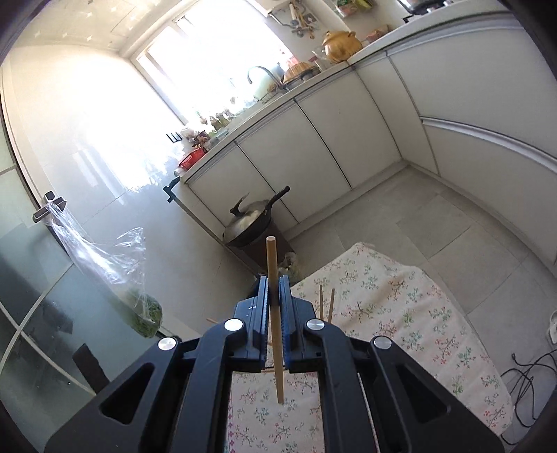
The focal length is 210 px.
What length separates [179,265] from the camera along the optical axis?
2.805ft

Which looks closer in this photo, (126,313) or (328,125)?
(126,313)

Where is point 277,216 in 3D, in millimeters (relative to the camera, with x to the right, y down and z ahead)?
(14, -87, 1340)

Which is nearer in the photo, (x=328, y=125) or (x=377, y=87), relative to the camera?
(x=377, y=87)

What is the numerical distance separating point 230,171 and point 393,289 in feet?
3.402

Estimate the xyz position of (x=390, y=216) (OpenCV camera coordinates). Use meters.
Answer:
(0.598, -0.072, 0.995)

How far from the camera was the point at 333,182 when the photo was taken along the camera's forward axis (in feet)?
4.046

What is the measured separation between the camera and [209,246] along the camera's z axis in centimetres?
112.1

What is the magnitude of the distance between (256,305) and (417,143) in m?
1.136

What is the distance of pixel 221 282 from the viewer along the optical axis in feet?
3.444

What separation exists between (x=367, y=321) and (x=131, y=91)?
1.887 m

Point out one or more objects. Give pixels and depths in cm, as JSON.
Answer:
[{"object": "wooden chopstick", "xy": [273, 278], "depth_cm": 11.4}]

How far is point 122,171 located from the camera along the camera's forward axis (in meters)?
0.761

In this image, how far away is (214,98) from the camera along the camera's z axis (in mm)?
1492

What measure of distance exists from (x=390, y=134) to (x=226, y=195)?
3.512 feet

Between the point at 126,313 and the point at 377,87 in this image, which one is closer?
the point at 126,313

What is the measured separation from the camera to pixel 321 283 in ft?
1.986

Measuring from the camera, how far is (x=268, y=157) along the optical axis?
3.784ft
